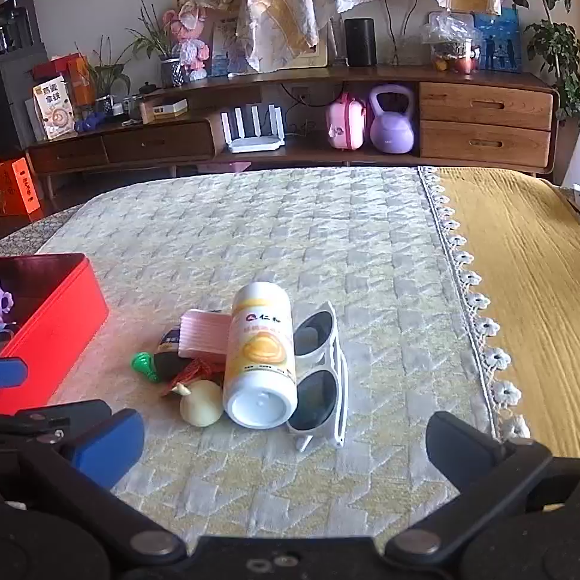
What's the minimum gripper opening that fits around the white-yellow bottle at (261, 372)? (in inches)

About 1.6 inches

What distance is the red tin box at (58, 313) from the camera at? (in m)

About 0.328 meters

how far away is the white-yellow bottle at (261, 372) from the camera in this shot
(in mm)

About 255 millimeters

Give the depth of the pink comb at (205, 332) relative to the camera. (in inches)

About 13.0 inches

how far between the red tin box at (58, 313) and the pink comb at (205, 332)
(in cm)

About 12.4 centimeters

